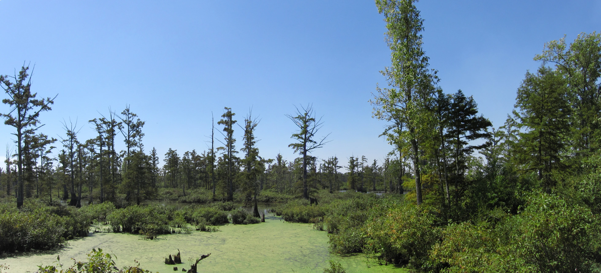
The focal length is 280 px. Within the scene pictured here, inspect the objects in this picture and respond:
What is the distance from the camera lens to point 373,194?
76.5ft

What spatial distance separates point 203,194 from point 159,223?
29.8 metres

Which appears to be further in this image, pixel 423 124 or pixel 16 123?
pixel 16 123

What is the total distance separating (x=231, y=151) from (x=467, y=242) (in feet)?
93.3

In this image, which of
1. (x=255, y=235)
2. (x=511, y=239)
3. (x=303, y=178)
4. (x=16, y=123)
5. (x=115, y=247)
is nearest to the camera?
(x=511, y=239)

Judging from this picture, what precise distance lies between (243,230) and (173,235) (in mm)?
3883

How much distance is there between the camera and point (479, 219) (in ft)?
35.8

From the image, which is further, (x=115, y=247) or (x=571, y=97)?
(x=571, y=97)

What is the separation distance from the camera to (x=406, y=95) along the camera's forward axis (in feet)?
42.4

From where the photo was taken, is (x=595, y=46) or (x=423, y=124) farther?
(x=595, y=46)

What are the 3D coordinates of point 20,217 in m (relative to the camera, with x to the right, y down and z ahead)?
(-9.71, 2.82, 9.76)

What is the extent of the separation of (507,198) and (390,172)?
1194 inches

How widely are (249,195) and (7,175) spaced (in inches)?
1562

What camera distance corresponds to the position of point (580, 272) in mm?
5332

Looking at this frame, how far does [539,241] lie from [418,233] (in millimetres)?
3194

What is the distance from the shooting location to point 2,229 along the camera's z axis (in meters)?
8.91

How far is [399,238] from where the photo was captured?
8359 millimetres

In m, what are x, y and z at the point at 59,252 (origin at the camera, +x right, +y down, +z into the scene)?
(-8.09, 3.90, 9.44)

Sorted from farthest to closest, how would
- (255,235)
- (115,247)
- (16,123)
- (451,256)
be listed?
(16,123), (255,235), (115,247), (451,256)

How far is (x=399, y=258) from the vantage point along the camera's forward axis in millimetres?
9469

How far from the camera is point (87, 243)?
37.4 feet

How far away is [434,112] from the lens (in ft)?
55.4

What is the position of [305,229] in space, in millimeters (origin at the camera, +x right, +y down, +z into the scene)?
(277, 5559, 16766)
